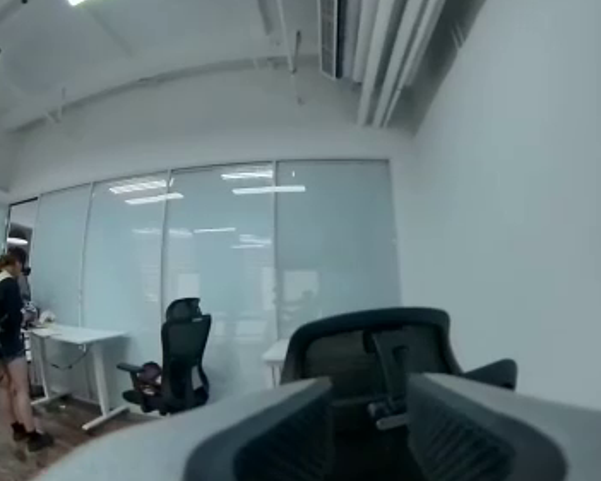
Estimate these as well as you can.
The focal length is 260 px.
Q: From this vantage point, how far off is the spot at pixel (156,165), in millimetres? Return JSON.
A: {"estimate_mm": 2513}
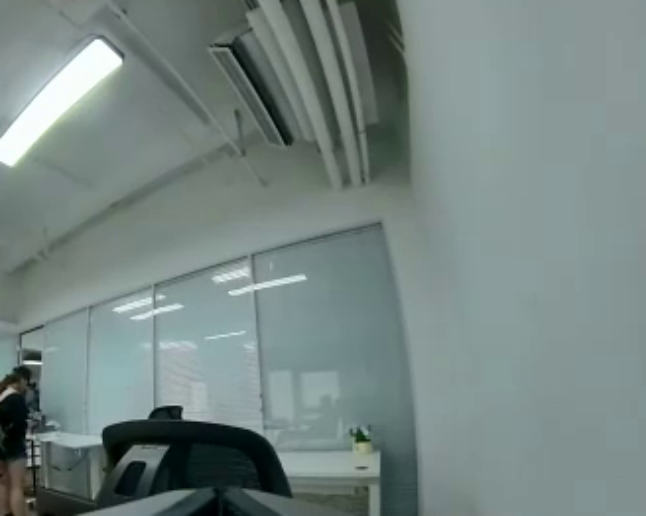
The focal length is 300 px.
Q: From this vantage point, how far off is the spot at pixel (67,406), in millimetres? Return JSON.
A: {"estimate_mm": 2241}
